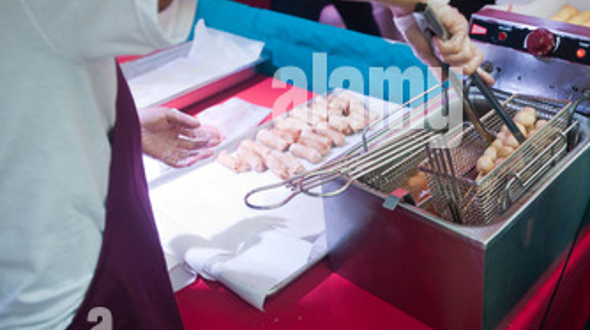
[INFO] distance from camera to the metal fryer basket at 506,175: 95 centimetres.
